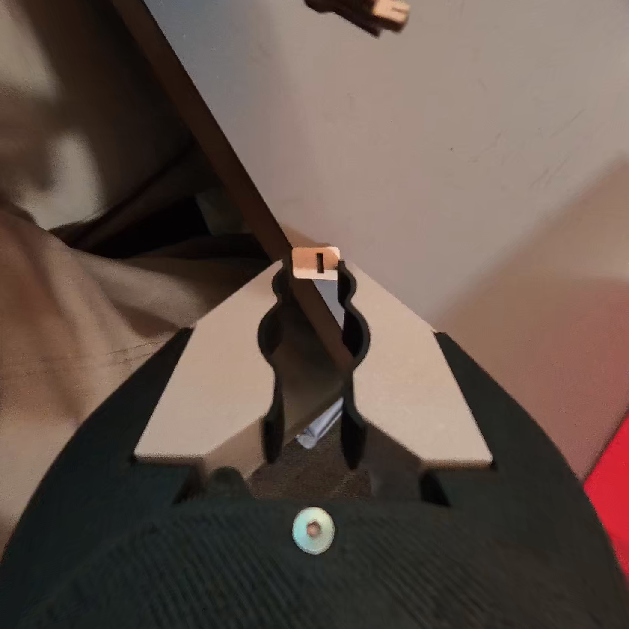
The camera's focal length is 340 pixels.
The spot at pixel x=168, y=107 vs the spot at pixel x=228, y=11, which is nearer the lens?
The spot at pixel x=228, y=11 is nearer.
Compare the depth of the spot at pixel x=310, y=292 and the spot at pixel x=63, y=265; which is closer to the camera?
The spot at pixel x=310, y=292 is closer to the camera.
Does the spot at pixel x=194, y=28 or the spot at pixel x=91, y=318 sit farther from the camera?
The spot at pixel x=91, y=318, I'd say.
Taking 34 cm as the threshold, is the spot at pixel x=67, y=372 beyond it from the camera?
No.
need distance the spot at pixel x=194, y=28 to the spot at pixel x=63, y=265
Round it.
About 14 cm apart.
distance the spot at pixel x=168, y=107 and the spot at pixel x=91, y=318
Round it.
About 19 cm.
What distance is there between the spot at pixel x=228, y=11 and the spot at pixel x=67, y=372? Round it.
Close to 19 cm.
